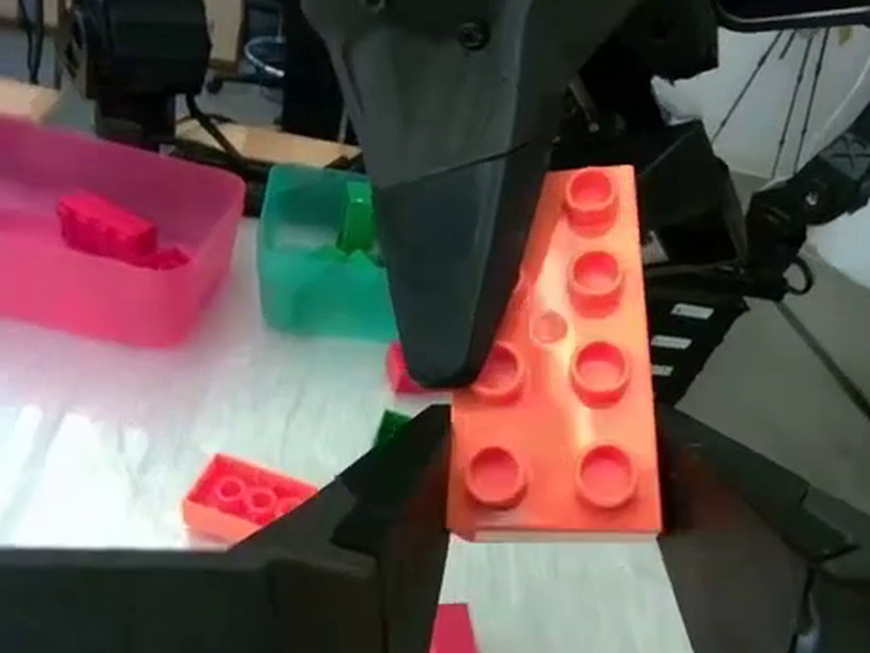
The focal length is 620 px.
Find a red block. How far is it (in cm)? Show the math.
Position in the image: (104, 231)
Endpoints: (59, 214), (156, 242)
Size in the image = √((156 - 59)² + (242 - 214)²) = 101 px
Actual size ≈ 7.0 cm
Distance from the camera = focal length × actual size / size in the image = 620 × 7.0 / 101 = 43.0 cm
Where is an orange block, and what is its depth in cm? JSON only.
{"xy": [555, 447], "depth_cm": 9.4}
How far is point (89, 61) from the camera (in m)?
0.422
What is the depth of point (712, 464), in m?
0.078
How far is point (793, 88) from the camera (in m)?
2.581
